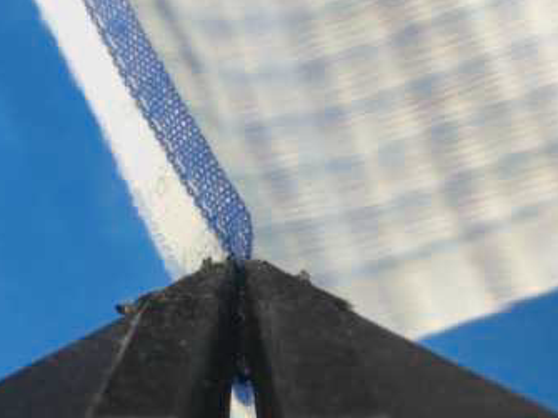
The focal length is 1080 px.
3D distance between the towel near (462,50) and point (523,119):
2.3 centimetres
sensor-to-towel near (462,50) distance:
27.7 centimetres
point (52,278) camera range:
26.9 centimetres
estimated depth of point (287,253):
26.8 centimetres
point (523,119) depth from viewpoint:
27.3 centimetres
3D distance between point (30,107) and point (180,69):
4.0 centimetres
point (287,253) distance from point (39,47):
8.4 centimetres
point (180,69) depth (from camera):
27.7 centimetres
